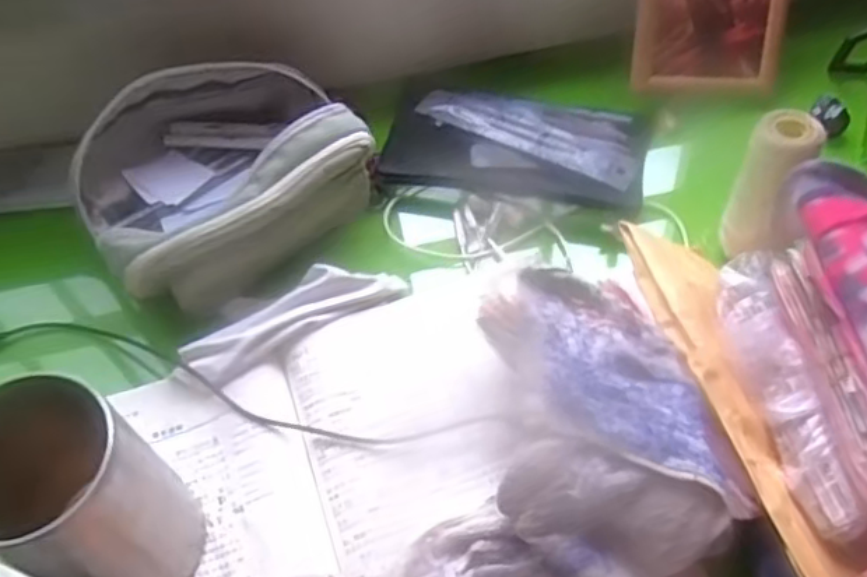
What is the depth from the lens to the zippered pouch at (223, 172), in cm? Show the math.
Edges: (70, 186), (371, 186)
Real span parallel to the image plane ≈ 23.2 cm
Span in pixels = 371 - 70 = 301 px
Focal length ≈ 820 px
Depth = focal length * real span / span in pixels = 820 * 23.2 / 301 = 63.2 cm
